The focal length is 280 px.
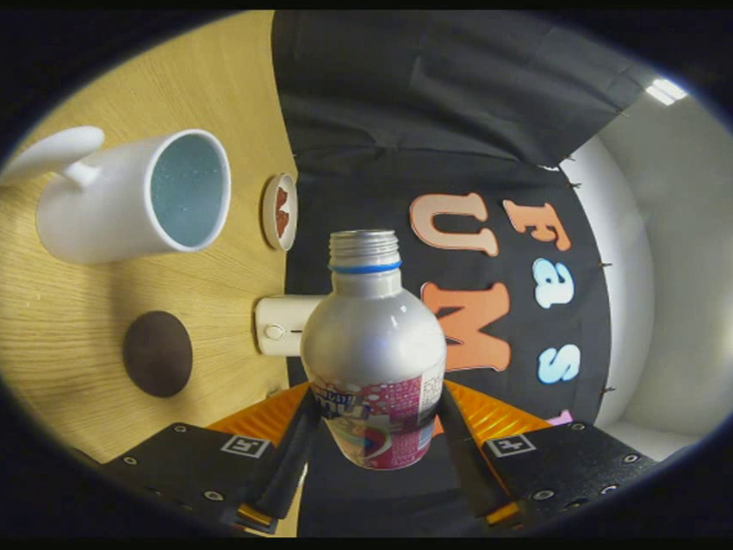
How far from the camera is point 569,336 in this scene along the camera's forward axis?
0.794 m

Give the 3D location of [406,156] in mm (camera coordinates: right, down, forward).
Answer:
(136, -479, 905)

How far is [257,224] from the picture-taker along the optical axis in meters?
0.505

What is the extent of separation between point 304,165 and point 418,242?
18.89 inches

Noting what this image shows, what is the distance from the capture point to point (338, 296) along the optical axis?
0.115 meters

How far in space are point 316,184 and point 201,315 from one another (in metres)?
0.710

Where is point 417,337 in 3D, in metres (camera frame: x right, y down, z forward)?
(0.020, 0.028, 0.107)

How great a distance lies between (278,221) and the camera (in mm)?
592

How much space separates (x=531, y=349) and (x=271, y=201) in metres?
0.892

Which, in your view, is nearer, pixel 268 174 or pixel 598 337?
pixel 268 174

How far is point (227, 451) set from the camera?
0.217ft

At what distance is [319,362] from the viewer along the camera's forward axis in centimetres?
10.8

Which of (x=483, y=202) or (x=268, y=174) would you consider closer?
(x=268, y=174)

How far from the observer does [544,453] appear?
5.9cm

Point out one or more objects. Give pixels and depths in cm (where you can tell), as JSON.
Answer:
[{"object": "wooden table", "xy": [71, 327]}, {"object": "open silver bottle", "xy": [374, 343], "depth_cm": 10.2}]

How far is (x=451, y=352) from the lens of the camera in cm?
78.3

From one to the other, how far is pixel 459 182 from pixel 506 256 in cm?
33.8
